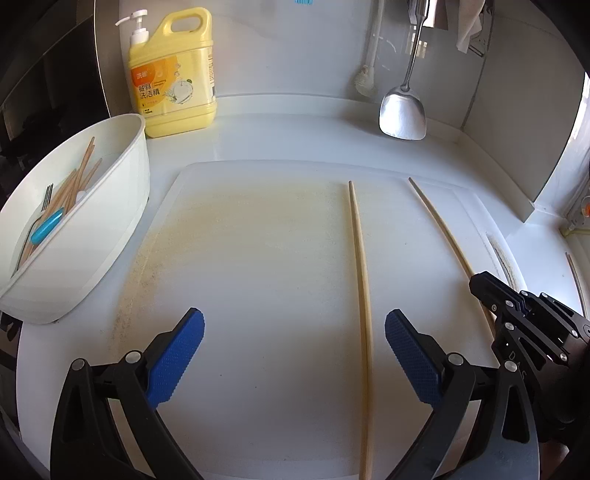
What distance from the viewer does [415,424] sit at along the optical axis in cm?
8.8

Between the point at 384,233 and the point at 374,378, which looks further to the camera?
the point at 384,233

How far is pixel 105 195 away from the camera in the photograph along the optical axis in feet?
0.38

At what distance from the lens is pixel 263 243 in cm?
16.5

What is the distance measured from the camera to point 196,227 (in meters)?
0.17

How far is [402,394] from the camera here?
0.332 ft

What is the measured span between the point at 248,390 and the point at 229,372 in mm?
15

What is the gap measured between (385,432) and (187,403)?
0.369 ft

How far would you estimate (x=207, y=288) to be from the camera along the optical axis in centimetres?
14.0

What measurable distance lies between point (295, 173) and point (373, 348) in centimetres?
17.7

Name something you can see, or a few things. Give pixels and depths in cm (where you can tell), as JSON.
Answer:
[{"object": "blue-handled spoon", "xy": [46, 227]}, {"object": "white cutting board", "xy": [258, 281], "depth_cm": 14.6}, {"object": "metal spatula", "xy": [404, 115], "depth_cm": 30.2}, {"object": "brush", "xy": [367, 81], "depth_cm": 31.4}, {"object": "yellow detergent bottle", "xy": [172, 74], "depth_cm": 22.3}, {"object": "white basin", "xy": [96, 236]}]

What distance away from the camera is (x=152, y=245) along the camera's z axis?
15.9 centimetres

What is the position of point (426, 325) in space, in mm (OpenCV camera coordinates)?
(90, 54, 129)

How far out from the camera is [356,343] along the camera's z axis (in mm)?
122

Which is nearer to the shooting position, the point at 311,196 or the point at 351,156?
the point at 311,196

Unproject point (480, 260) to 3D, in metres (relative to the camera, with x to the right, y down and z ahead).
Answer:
(0.185, 0.013, 0.170)

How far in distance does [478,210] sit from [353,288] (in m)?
0.23

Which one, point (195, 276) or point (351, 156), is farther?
point (351, 156)
